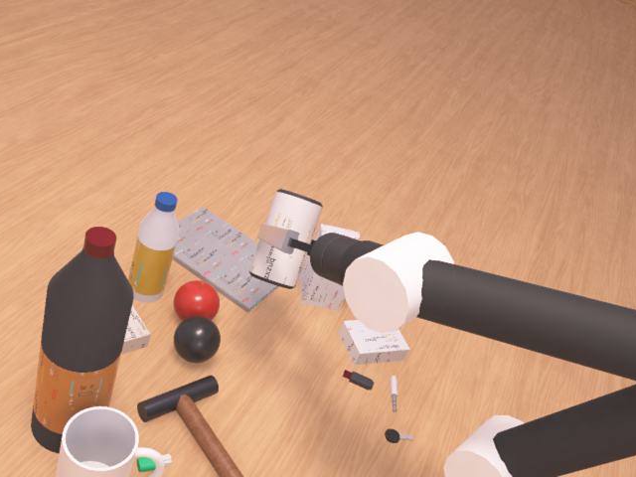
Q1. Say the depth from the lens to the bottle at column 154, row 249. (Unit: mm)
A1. 996 mm.

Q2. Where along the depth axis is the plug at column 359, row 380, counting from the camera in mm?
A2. 1068 mm.

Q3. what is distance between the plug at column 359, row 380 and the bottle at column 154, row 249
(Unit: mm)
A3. 363 mm.

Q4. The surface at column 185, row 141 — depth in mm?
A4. 1431 mm.

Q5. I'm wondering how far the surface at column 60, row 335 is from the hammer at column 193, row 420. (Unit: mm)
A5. 254 mm.

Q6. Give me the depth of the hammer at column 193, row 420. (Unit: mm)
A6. 900 mm.

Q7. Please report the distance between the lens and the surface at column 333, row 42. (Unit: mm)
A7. 2088 mm.

